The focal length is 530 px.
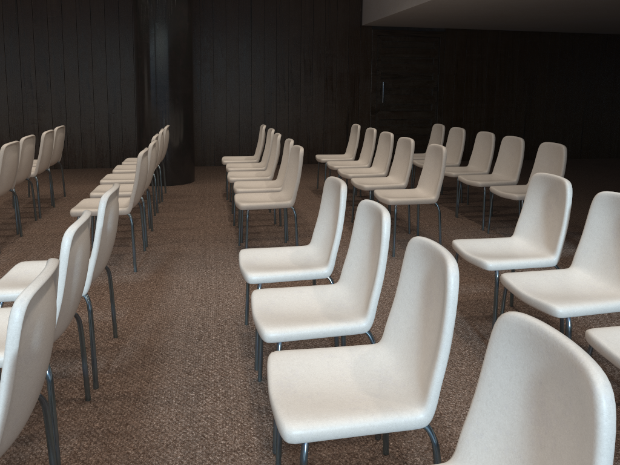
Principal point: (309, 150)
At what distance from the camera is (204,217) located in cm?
560

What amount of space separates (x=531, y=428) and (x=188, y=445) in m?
1.44

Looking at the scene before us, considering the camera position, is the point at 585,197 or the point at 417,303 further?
the point at 585,197

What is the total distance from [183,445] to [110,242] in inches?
38.4

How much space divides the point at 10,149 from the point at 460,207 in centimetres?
465

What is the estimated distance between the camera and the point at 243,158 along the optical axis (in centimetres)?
679

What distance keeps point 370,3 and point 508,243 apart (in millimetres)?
6431

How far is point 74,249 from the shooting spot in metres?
1.91

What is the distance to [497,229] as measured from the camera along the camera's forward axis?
525 cm

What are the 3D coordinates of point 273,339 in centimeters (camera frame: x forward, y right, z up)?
(200, -14, -71)

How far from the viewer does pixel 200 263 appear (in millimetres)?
4164

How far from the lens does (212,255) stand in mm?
4359

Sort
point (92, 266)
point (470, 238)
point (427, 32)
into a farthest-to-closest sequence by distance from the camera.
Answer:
point (427, 32) > point (470, 238) > point (92, 266)

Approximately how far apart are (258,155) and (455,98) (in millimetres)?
4865

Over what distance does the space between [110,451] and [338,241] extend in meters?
1.31

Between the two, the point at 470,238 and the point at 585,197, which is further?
the point at 585,197

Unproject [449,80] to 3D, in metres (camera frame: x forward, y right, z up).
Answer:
(9.83, 2.59, 1.29)

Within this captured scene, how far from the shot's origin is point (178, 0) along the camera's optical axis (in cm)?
712

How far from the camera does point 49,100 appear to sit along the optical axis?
8510mm

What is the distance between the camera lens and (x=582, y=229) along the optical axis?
5.28 meters

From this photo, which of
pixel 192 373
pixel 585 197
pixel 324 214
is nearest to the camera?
pixel 192 373

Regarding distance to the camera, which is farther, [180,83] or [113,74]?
[113,74]

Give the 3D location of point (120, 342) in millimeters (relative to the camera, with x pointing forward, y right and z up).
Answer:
(2877, -1029, -1043)
